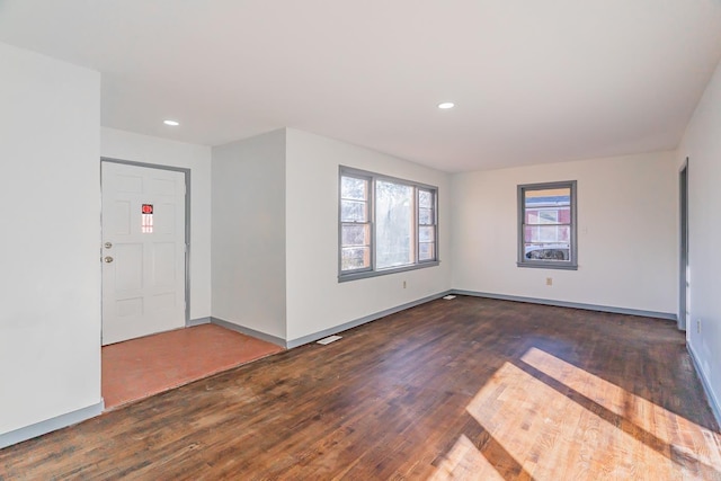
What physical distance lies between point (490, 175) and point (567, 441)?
17.4ft

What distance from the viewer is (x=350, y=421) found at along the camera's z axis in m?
2.51

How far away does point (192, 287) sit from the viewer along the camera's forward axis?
4.84m

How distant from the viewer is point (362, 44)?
2.24m

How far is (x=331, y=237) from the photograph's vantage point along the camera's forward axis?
458cm

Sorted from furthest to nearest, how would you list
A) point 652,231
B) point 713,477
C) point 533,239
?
point 533,239 > point 652,231 > point 713,477

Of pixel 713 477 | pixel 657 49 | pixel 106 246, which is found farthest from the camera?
pixel 106 246

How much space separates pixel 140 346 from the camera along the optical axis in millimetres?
4051

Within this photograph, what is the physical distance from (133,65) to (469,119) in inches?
115

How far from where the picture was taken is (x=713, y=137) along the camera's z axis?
269 cm

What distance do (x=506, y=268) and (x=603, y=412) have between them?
4.25 m

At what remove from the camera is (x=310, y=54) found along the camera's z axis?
237 centimetres

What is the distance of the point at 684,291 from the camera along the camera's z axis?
4.74 metres

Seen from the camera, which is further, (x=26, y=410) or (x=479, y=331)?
(x=479, y=331)

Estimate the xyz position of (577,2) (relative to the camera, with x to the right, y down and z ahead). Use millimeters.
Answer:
(1075, -1178, 1838)

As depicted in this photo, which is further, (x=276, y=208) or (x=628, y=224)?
(x=628, y=224)

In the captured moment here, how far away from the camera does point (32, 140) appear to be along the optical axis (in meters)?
2.35

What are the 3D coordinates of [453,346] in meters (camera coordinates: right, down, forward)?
(1.03, 1.17, 4.10)

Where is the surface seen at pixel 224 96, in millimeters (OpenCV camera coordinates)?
(-1130, -1201, 3088)

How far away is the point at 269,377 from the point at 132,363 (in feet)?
4.62

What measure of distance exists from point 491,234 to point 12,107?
256 inches

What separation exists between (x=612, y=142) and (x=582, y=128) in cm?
98

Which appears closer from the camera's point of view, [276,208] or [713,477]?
[713,477]
